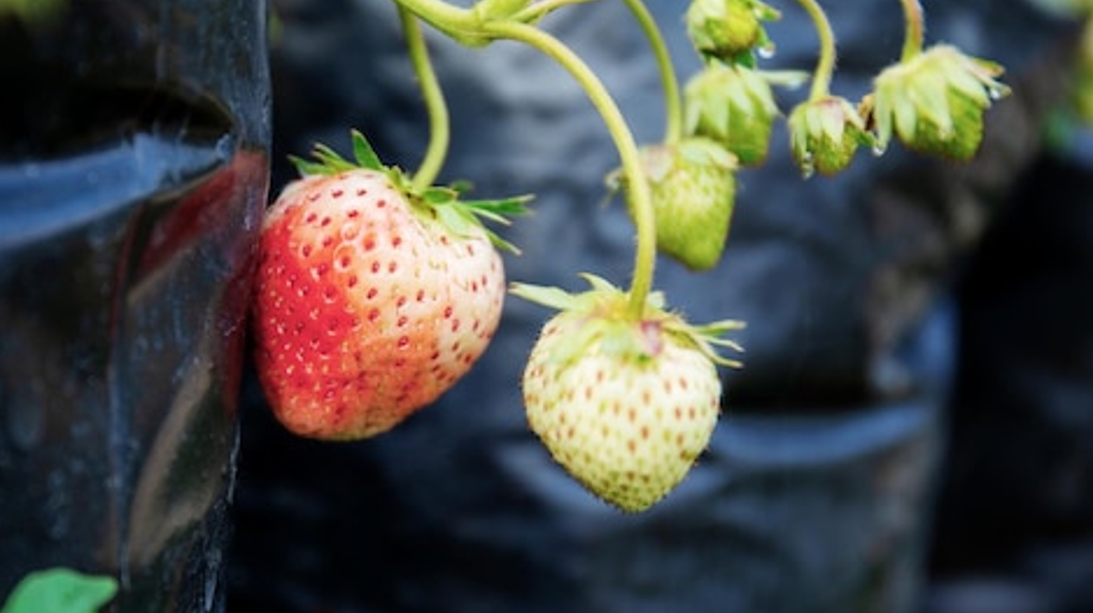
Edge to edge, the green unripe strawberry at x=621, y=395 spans 1 inch.
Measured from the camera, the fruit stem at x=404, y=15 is 13 inches away.
